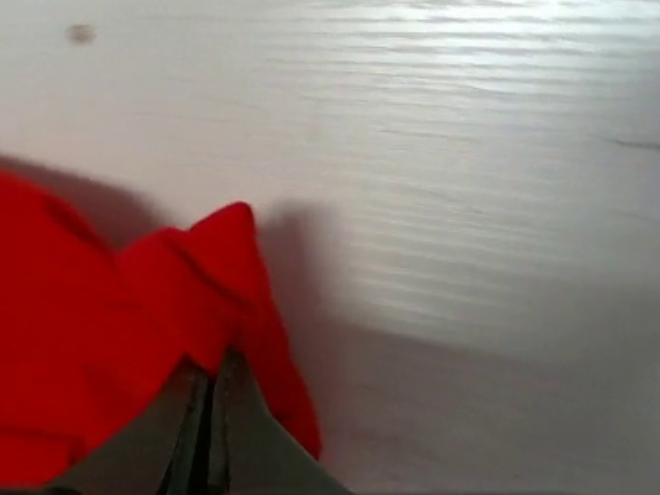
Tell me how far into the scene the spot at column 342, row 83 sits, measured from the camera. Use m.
0.166 m
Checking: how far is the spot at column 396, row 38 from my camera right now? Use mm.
160 mm
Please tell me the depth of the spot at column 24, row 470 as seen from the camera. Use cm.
22.0 cm
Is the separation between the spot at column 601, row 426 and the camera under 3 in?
no
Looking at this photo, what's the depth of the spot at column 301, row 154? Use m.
0.173 m
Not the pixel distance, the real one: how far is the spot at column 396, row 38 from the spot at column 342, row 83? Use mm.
16 mm
